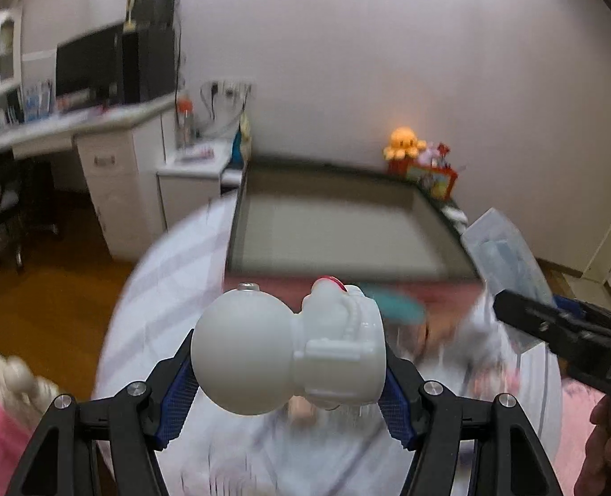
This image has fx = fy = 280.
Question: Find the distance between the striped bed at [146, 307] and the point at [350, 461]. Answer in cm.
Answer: 22.1 cm.

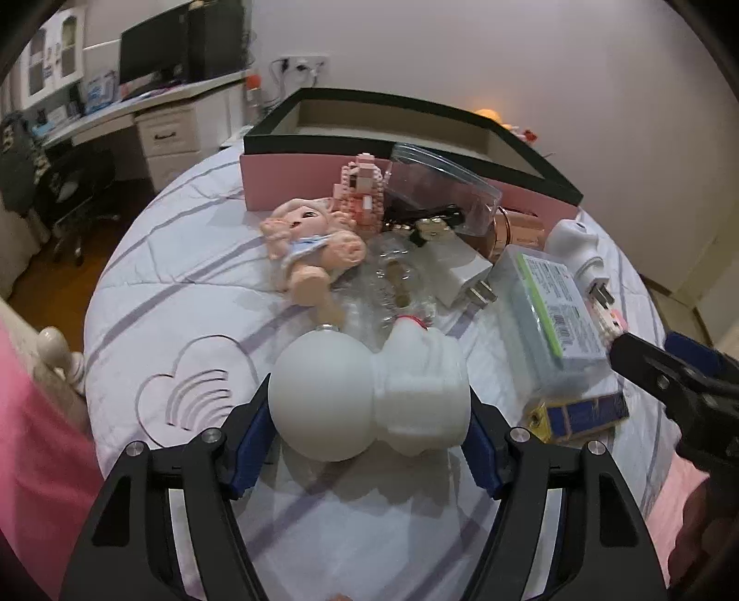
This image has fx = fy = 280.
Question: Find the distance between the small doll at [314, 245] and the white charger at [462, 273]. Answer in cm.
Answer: 8.1 cm.

